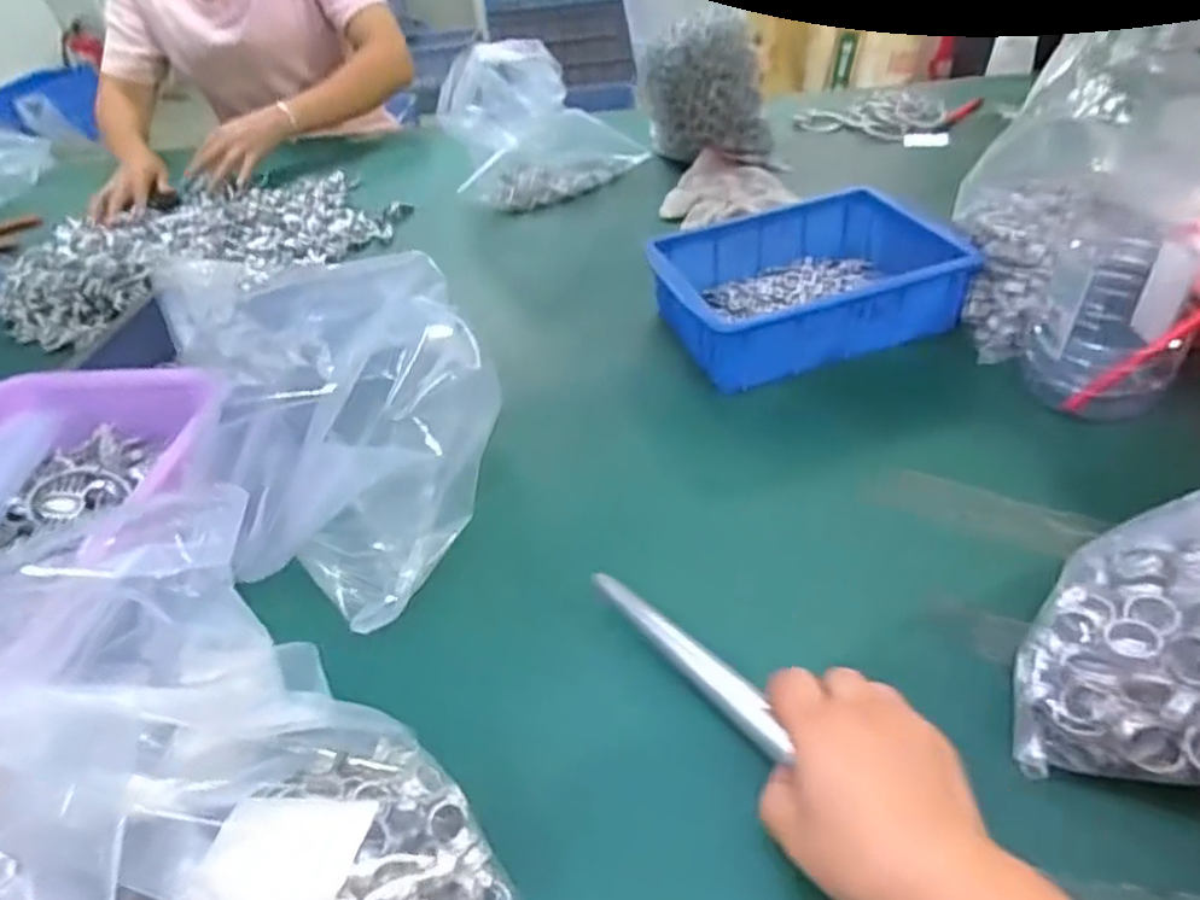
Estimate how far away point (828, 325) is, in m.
0.658
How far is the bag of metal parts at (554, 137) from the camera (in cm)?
97.2
